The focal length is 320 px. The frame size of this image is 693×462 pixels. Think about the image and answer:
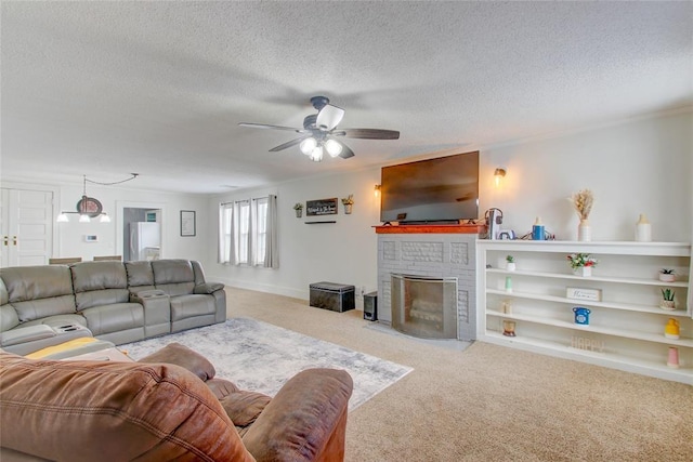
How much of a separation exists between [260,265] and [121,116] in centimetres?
458

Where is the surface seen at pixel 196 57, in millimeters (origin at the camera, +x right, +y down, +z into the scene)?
(-945, -1092, 2027)

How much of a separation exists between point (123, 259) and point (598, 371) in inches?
378

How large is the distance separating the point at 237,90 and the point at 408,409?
8.98ft

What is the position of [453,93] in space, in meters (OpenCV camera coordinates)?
(0.84, -1.09, 2.54)

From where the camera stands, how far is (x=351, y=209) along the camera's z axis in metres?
5.55

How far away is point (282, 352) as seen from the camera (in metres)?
3.49

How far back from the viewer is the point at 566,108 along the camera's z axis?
2.86m

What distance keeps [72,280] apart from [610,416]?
5.42 meters

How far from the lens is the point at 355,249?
5527 millimetres

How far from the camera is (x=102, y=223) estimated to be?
7055 mm

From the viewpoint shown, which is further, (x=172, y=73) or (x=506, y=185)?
(x=506, y=185)

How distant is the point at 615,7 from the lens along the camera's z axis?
160 cm

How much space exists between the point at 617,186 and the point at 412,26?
9.45 feet

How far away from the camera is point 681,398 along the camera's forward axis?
2510 millimetres

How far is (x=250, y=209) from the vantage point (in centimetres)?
733

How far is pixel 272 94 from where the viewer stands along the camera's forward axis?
2.54 m

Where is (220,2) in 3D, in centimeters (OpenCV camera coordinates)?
(-61, -110, 155)

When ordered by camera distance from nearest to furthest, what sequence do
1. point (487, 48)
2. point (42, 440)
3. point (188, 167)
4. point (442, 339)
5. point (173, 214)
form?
1. point (42, 440)
2. point (487, 48)
3. point (442, 339)
4. point (188, 167)
5. point (173, 214)

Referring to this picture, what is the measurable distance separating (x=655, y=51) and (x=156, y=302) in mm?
5113

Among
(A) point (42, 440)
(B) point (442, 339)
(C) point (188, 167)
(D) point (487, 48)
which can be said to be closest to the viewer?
(A) point (42, 440)

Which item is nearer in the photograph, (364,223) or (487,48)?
(487,48)

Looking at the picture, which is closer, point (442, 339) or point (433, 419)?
point (433, 419)
